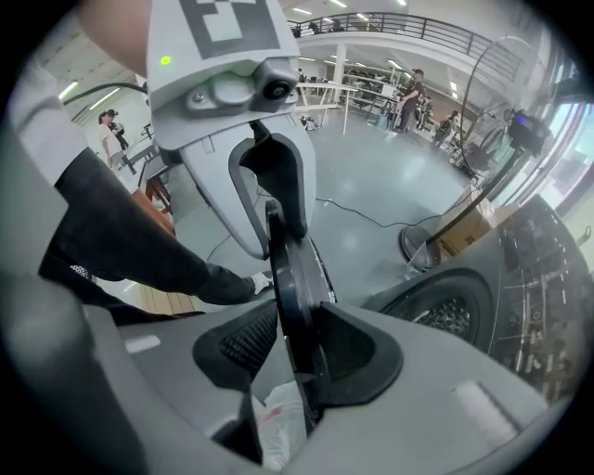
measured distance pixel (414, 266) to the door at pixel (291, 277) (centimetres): 101.8
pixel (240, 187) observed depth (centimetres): 8.6
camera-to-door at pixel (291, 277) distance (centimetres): 10.8
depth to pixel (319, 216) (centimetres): 106.6
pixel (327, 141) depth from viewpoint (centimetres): 177.4
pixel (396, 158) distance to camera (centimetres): 165.3
